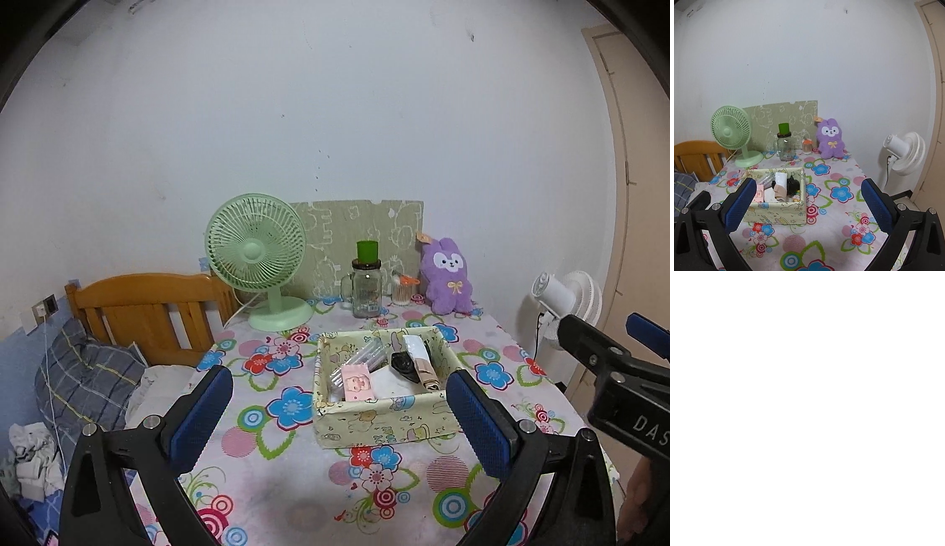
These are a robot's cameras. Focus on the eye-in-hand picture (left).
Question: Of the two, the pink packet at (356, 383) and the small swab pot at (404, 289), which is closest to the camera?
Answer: It's the pink packet.

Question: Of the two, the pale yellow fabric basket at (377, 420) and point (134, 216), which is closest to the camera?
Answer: It's the pale yellow fabric basket at (377, 420).

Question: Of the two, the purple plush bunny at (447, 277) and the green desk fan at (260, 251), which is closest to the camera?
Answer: It's the green desk fan.

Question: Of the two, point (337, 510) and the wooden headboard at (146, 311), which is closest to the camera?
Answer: It's point (337, 510).

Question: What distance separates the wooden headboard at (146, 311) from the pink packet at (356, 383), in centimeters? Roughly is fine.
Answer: About 82 centimeters, straight-line.

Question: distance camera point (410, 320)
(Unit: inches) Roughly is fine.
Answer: About 25 inches.

